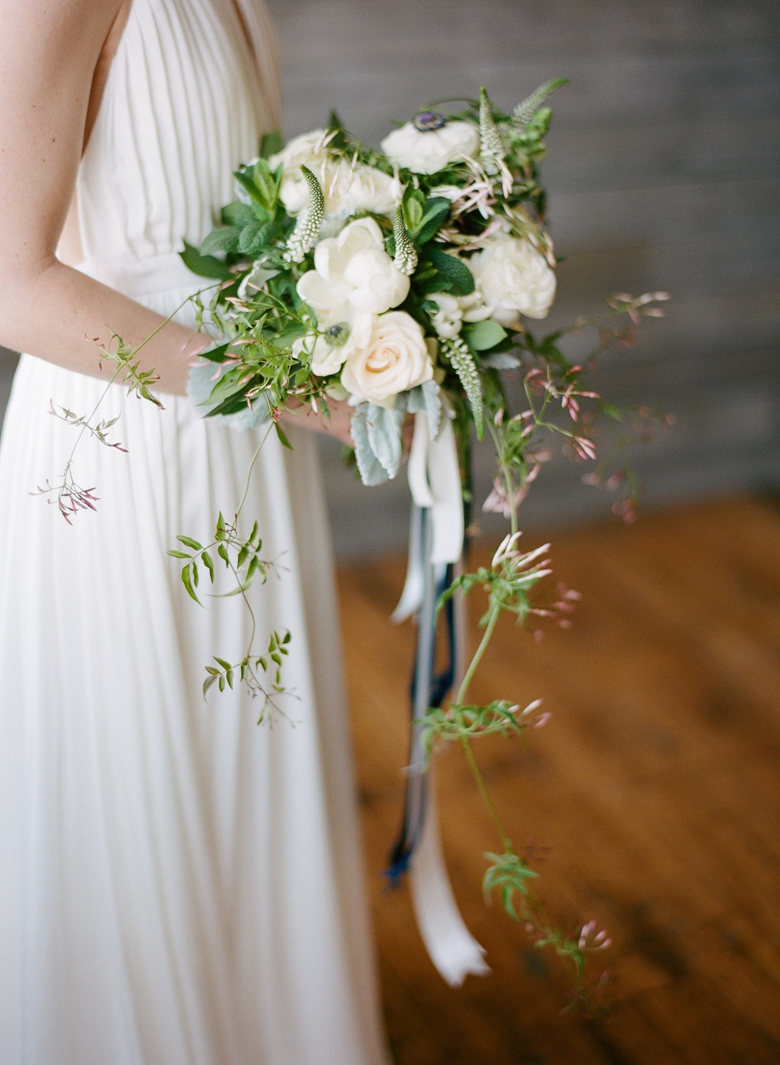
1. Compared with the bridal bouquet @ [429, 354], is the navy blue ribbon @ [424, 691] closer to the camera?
No
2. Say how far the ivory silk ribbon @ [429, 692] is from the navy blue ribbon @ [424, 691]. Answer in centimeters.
0.6 cm
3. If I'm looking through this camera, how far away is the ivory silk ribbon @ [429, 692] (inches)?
48.6 in
